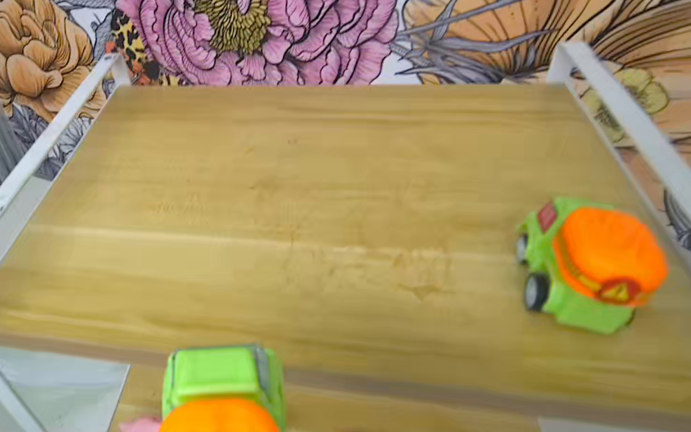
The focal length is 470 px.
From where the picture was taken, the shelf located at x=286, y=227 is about 0.222 metres away.
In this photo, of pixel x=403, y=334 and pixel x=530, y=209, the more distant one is pixel x=530, y=209.
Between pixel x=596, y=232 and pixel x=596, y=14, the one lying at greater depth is pixel x=596, y=14.
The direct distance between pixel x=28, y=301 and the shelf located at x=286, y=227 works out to 0.120 metres.
